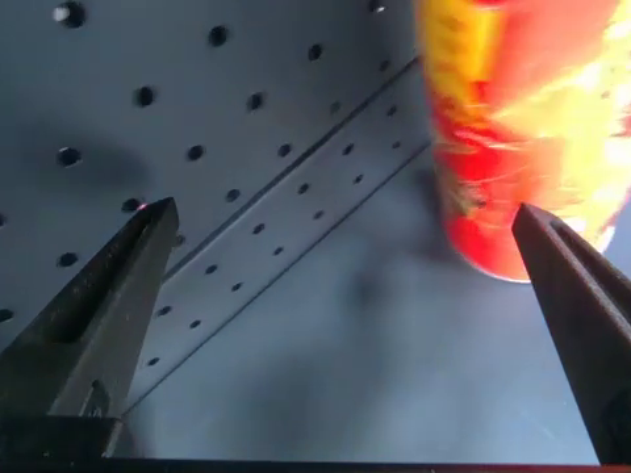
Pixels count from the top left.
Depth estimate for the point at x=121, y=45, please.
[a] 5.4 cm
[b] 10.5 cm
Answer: b
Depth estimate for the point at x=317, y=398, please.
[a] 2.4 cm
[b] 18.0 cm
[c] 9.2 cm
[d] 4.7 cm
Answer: b
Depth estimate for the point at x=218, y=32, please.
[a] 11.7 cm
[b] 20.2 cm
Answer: a
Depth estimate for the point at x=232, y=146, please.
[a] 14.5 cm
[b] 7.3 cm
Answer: a
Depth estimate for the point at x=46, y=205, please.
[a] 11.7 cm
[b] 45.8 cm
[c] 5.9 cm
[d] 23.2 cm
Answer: a
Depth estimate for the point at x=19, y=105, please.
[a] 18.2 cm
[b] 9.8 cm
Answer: b
